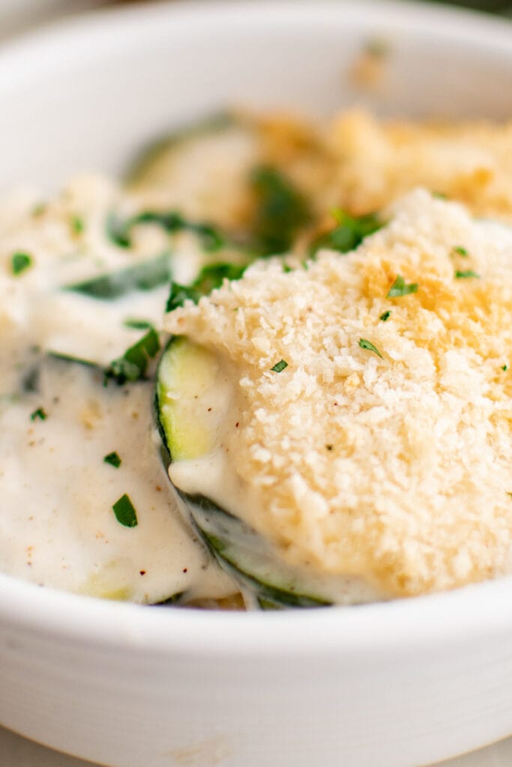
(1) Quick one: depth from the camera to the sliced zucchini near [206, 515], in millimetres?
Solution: Its depth is about 175 millimetres.
